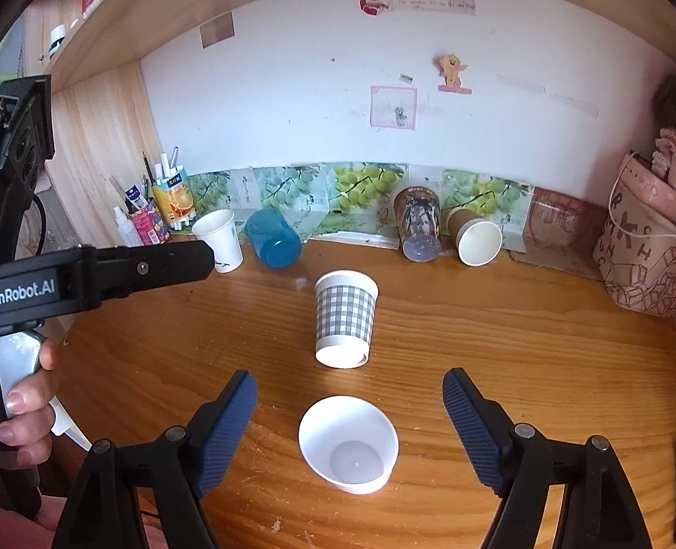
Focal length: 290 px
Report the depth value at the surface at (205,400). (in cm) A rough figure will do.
Somewhere near 29 cm.
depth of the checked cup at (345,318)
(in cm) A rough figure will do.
The camera is 28 cm from the checked cup at (345,318).
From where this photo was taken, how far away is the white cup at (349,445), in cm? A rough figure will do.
It's 23 cm away.
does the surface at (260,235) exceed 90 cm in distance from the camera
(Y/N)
N
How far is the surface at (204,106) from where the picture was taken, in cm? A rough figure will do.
Maybe 48 cm.
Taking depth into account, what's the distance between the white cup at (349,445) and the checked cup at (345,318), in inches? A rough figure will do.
Looks like 5 in.
